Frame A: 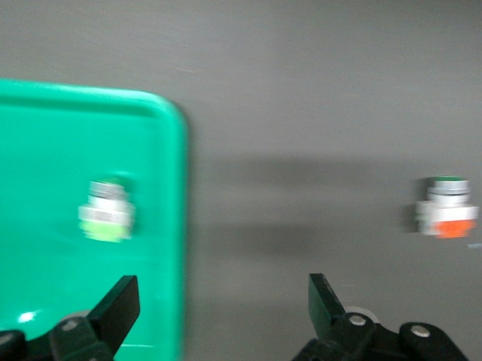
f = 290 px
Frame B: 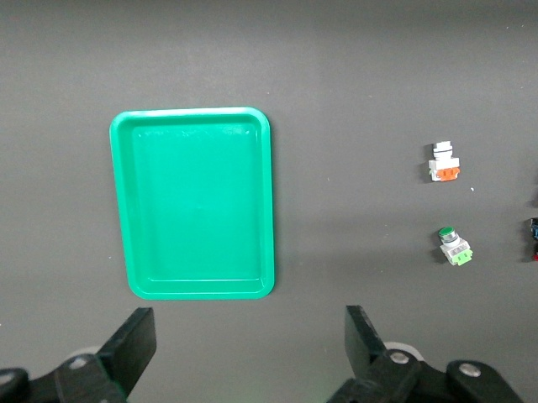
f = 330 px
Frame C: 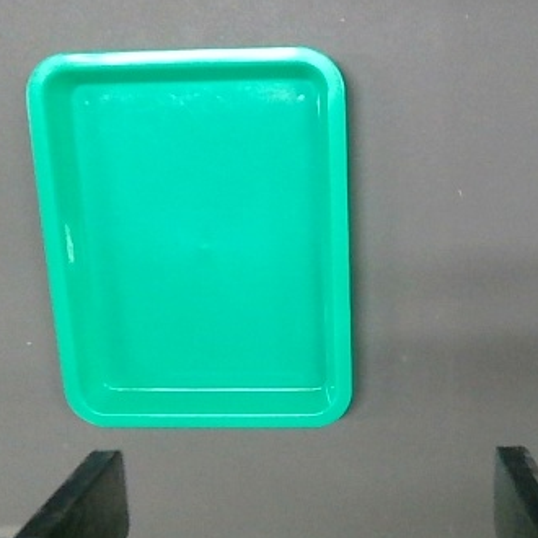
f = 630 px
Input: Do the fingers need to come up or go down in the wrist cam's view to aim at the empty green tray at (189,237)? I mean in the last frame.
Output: up
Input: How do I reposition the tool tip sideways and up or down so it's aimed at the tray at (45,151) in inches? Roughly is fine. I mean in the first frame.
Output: left: 8 and up: 3
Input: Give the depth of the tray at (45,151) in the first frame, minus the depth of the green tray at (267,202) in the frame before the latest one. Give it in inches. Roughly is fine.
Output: -10
